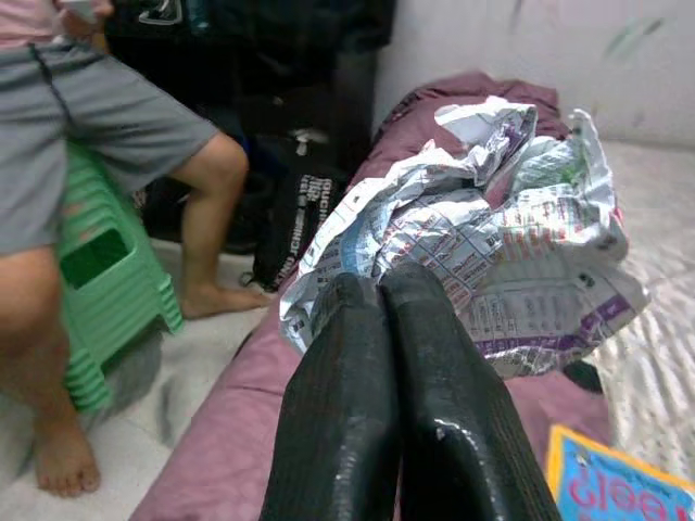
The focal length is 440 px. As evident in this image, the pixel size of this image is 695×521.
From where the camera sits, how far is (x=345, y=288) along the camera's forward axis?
0.282 ft

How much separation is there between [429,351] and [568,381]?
1.748 feet

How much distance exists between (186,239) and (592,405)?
85.2 centimetres

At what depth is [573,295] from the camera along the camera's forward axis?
133 mm

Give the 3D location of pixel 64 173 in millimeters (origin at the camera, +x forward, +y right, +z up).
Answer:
(713, -459, 136)

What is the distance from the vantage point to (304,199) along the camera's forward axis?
4.075 ft

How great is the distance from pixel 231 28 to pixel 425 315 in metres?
1.194

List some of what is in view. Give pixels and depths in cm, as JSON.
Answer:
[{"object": "crumpled wrapper", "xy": [488, 233], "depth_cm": 12.8}, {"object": "book", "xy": [608, 482], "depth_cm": 41.3}, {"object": "green plastic stool", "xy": [102, 282], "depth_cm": 90.0}]

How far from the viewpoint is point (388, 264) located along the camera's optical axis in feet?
0.392

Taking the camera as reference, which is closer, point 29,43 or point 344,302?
point 344,302

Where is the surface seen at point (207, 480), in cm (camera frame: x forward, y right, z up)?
(38.8, -12.3, -19.8)

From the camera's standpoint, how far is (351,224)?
12.4 centimetres

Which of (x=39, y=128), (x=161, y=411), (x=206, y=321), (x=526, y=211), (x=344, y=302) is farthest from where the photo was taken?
(x=206, y=321)

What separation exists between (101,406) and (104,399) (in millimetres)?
14

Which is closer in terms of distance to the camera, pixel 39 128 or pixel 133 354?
pixel 39 128

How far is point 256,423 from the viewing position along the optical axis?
43.1 centimetres

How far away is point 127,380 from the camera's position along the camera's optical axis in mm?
1001

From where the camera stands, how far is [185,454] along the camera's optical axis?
0.426m
